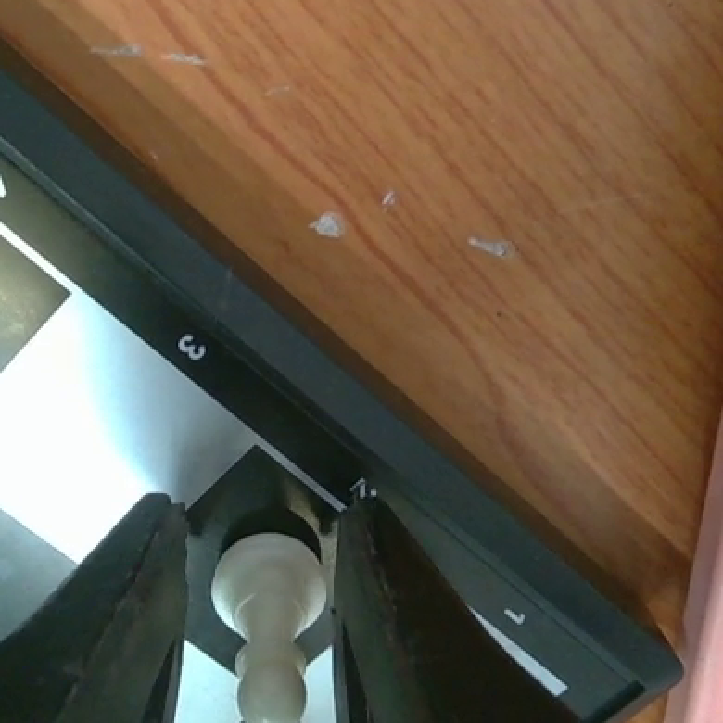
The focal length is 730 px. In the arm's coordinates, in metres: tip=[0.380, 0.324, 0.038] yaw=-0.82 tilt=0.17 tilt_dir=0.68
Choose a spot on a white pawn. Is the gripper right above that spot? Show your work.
White pawn: pixel (269, 581)
Spot straight below the gripper: (268, 525)
Error right in the image ≈ 0.000 m
Error up in the image ≈ -0.006 m
Image right, in the arm's axes = (cos(yaw), sin(yaw)) = (cos(-0.82), sin(-0.82)) = (0.682, -0.731)
Image up, in the arm's axes = (-sin(yaw), cos(yaw)) = (0.731, 0.682)
Move = error right × image right + error up × image up = 0.000 × (0.682, -0.731) + (-0.006) × (0.731, 0.682) = (-0.004, -0.004) m
New position = tip + move = (0.380, 0.324) + (-0.004, -0.004) = (0.376, 0.320) m
Length of the move = √((-0.004)² + (-0.004)²) = 0.006 m
Lined up (within 0.02 m)? 0.006 < 0.02, so yes
